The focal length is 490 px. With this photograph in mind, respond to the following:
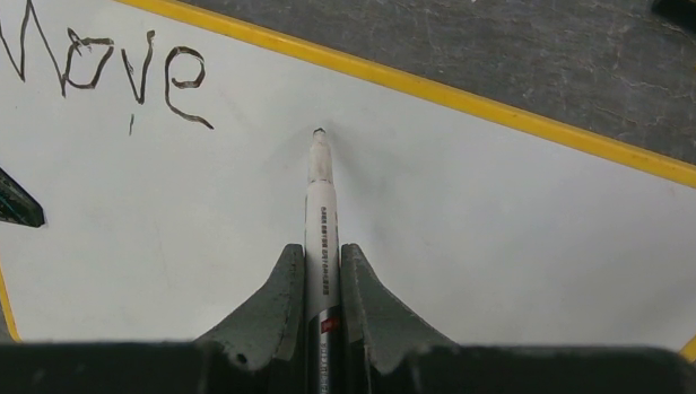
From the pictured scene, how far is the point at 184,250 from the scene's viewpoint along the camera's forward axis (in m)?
0.241

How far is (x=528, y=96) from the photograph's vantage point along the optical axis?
0.402m

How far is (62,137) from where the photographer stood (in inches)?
8.82

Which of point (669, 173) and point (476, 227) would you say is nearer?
point (669, 173)

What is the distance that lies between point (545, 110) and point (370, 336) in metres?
0.370

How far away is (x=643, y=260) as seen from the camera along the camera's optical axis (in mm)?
181

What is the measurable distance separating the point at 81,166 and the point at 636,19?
1.430 feet

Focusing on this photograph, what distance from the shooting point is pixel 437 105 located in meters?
0.172

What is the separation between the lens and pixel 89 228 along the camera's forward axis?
251 mm

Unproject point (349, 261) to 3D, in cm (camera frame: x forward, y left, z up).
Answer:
(12.1, 0.0, -1.6)

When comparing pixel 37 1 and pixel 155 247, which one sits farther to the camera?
pixel 155 247

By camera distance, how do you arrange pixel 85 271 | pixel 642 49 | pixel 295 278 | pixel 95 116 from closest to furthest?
pixel 295 278 → pixel 95 116 → pixel 85 271 → pixel 642 49

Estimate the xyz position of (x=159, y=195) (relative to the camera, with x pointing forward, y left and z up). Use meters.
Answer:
(0.227, 0.089, 0.001)

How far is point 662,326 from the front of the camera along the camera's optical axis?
7.61 inches

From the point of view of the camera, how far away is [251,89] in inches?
7.36

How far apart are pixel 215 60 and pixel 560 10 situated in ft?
1.130

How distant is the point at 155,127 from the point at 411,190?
0.369ft

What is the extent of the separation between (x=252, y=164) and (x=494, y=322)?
0.126m

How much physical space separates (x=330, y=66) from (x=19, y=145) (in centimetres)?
16.8

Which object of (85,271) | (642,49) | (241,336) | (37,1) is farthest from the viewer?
(642,49)

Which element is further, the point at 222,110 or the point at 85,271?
the point at 85,271

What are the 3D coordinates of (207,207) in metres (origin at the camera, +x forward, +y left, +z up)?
(0.222, 0.065, -0.005)

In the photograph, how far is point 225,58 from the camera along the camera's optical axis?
0.601 ft
